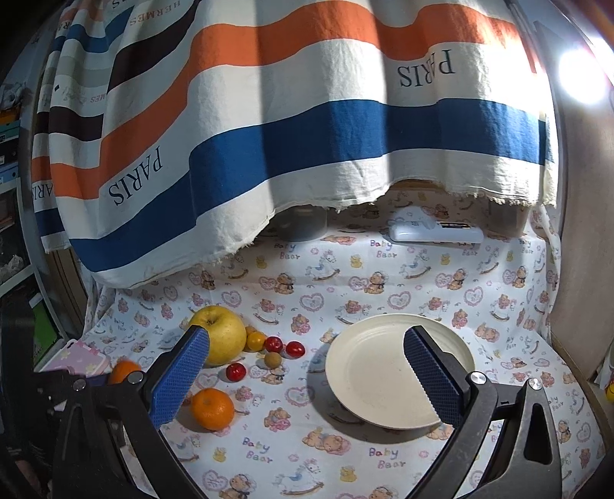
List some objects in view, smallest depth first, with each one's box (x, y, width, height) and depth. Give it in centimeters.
orange fruit: [190, 388, 44, 43], 19.6 cm
red cherry tomato: [226, 363, 21, 19], 27.1 cm
beige round plate: [325, 313, 150, 117], 27.2 cm
white plastic device: [389, 217, 95, 27], 28.2 cm
yellow apple: [189, 305, 57, 61], 28.4 cm
red cherry tomato: [286, 341, 19, 18], 31.0 cm
red cherry tomato: [264, 336, 19, 17], 31.8 cm
orange fruit: [246, 330, 21, 22], 32.4 cm

